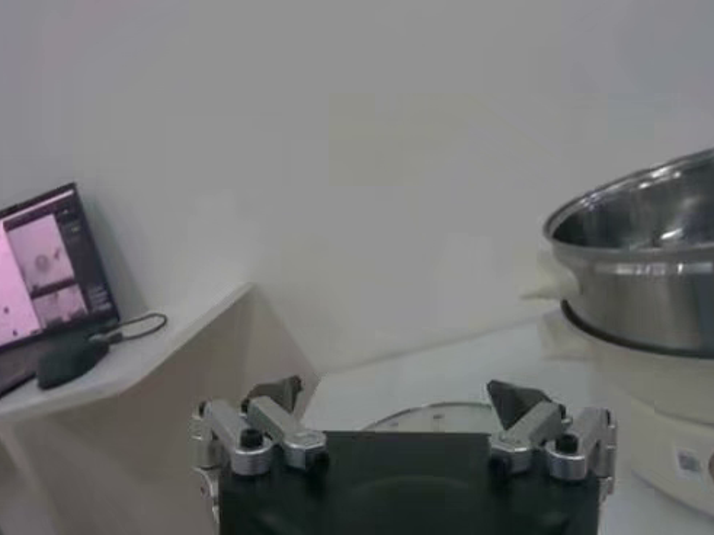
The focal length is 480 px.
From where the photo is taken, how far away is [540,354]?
651 mm

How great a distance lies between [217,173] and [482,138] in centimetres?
43.2

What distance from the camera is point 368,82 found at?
0.715 meters

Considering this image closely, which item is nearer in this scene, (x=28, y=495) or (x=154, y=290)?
(x=154, y=290)

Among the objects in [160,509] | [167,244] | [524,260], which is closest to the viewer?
[524,260]

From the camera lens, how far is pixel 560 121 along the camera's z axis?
2.193 ft

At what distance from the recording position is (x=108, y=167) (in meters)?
0.847

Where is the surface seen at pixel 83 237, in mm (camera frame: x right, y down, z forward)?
(-478, -52, 853)

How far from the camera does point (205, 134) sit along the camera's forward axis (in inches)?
31.23

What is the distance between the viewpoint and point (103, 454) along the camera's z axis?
1.031 meters

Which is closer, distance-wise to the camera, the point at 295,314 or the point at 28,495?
the point at 295,314

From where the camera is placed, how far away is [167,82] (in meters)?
0.785

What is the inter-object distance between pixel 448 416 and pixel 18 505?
112.0cm

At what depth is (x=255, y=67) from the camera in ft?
2.451

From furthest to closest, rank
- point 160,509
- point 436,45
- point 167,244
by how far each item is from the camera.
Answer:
point 160,509, point 167,244, point 436,45

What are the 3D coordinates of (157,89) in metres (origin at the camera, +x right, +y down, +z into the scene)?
(-0.324, -0.290, 0.791)

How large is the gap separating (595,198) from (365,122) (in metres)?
0.375

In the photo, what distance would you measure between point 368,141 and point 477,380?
389 millimetres

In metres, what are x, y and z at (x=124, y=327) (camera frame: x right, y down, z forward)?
(-0.377, 0.098, 0.789)

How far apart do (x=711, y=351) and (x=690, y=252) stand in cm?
6.6

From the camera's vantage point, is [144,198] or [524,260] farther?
[144,198]

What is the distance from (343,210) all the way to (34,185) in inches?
22.82

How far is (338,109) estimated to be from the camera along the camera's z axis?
73.6cm
